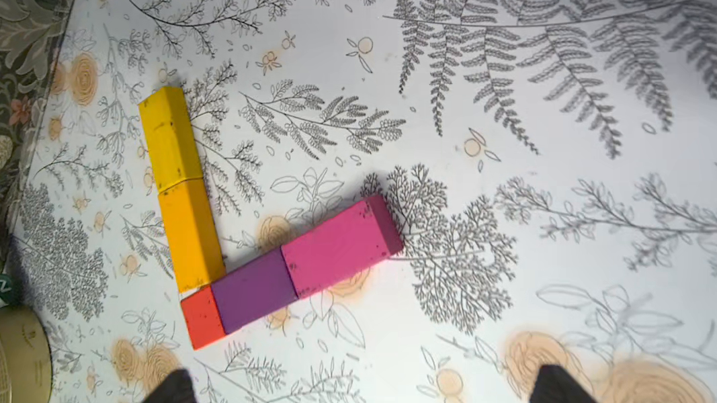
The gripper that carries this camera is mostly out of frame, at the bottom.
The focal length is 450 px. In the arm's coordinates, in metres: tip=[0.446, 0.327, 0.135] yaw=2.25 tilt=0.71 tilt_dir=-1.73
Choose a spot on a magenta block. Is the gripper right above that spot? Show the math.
Magenta block: pixel (357, 240)
Going straight down, the gripper lands at: (498, 271)
Error right in the picture ~ -0.062 m
Error up in the picture ~ 0.009 m
Picture right, in the arm's axes = (cos(yaw), sin(yaw)) = (cos(2.25), sin(2.25)) = (-0.628, 0.778)
Picture up, in the arm's axes = (-sin(yaw), cos(yaw)) = (-0.778, -0.628)
Move = error right * picture right + error up * picture up = -0.062 * (-0.628, 0.778) + 0.009 * (-0.778, -0.628) = (0.032, -0.054) m
New position = tip + move = (0.446, 0.327) + (0.032, -0.054) = (0.478, 0.273) m
Length of the move = sqrt(0.032**2 + (-0.054)**2) = 0.063 m
Lined up (within 0.02 m)? 0.063 >= 0.02, so no
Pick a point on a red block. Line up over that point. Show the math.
Red block: pixel (200, 309)
Going straight down, the gripper lands at: (498, 271)
Error right in the picture ~ -0.172 m
Error up in the picture ~ -0.040 m
Picture right, in the arm's axes = (cos(yaw), sin(yaw)) = (cos(2.25), sin(2.25)) = (-0.628, 0.778)
Picture up, in the arm's axes = (-sin(yaw), cos(yaw)) = (-0.778, -0.628)
Move = error right * picture right + error up * picture up = -0.172 * (-0.628, 0.778) + (-0.040) * (-0.778, -0.628) = (0.139, -0.109) m
New position = tip + move = (0.446, 0.327) + (0.139, -0.109) = (0.585, 0.218) m
Length of the move = sqrt(0.139**2 + (-0.109)**2) = 0.177 m
Lined up before moving (within 0.02 m)? 0.177 >= 0.02, so no
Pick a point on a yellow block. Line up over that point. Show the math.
Yellow block: pixel (187, 209)
Going straight down, the gripper lands at: (498, 271)
Error right in the picture ~ -0.182 m
Error up in the picture ~ 0.016 m
Picture right, in the arm's axes = (cos(yaw), sin(yaw)) = (cos(2.25), sin(2.25)) = (-0.628, 0.778)
Picture up, in the arm's axes = (-sin(yaw), cos(yaw)) = (-0.778, -0.628)
Move = error right * picture right + error up * picture up = -0.182 * (-0.628, 0.778) + 0.016 * (-0.778, -0.628) = (0.102, -0.152) m
New position = tip + move = (0.446, 0.327) + (0.102, -0.152) = (0.548, 0.175) m
Length of the move = sqrt(0.102**2 + (-0.152)**2) = 0.183 m
Lined up before moving (within 0.02 m)? 0.183 >= 0.02, so no
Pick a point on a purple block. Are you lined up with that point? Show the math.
Purple block: pixel (254, 290)
Going straight down, the gripper lands at: (498, 271)
Error right in the picture ~ -0.129 m
Error up in the picture ~ -0.023 m
Picture right, in the arm's axes = (cos(yaw), sin(yaw)) = (cos(2.25), sin(2.25)) = (-0.628, 0.778)
Picture up, in the arm's axes = (-sin(yaw), cos(yaw)) = (-0.778, -0.628)
Move = error right * picture right + error up * picture up = -0.129 * (-0.628, 0.778) + (-0.023) * (-0.778, -0.628) = (0.099, -0.086) m
New position = tip + move = (0.446, 0.327) + (0.099, -0.086) = (0.545, 0.241) m
Length of the move = sqrt(0.099**2 + (-0.086)**2) = 0.131 m
Lined up (within 0.02 m)? 0.131 >= 0.02, so no
